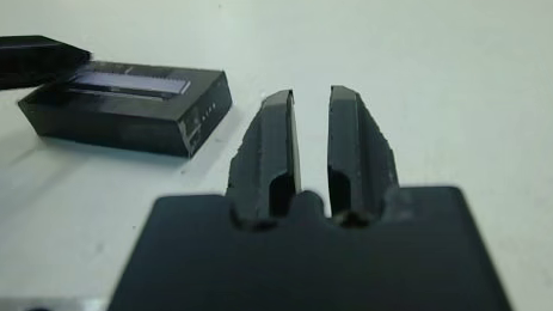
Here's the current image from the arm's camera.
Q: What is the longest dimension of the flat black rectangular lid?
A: About 12.0 centimeters.
